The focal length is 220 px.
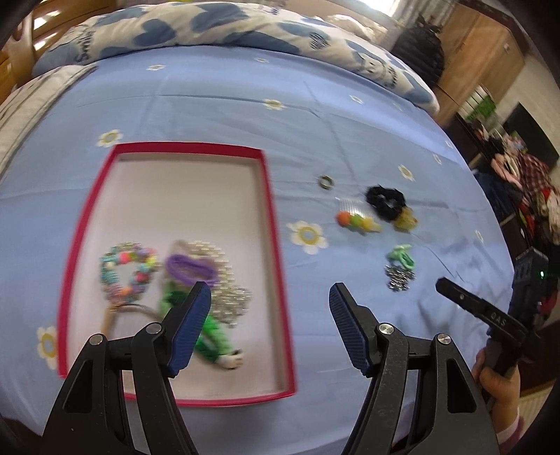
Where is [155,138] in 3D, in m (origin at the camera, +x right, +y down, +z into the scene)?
(-0.176, -0.142, 0.278)

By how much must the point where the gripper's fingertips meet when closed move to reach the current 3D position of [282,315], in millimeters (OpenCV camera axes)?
(11, 41, 53)

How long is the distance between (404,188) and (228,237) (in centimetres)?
37.2

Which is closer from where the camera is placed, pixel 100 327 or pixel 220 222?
pixel 100 327

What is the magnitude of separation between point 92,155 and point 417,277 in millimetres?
538

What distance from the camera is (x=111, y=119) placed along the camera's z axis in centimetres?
27.4

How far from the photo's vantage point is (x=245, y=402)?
0.418ft

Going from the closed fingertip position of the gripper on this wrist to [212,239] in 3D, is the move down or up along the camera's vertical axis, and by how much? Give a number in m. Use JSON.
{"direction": "up", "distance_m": 0.025}

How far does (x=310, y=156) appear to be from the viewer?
34.1 cm

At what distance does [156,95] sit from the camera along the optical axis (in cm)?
33.1

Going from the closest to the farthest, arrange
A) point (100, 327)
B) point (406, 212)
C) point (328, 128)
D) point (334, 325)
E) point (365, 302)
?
point (100, 327), point (334, 325), point (365, 302), point (406, 212), point (328, 128)

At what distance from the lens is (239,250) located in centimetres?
22.8

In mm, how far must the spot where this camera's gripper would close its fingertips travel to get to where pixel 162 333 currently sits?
73

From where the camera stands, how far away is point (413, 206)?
14.28 inches

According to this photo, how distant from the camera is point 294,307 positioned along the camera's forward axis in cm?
21.0

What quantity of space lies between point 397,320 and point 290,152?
0.296 meters

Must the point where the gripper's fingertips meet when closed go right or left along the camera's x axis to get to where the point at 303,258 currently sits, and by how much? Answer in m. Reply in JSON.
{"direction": "right", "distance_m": 0.038}

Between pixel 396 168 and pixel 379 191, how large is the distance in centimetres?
15.2

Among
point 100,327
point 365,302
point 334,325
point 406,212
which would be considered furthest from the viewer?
point 406,212

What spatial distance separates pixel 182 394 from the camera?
136 millimetres

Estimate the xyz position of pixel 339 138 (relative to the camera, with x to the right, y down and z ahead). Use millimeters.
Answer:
(141, -187, 395)

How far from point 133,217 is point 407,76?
4.151 feet

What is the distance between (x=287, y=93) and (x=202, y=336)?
51.2cm

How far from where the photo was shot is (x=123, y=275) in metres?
0.176

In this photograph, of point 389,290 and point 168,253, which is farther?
point 389,290

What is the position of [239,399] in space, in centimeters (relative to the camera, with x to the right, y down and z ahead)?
(-2.4, 13.6, 13.3)
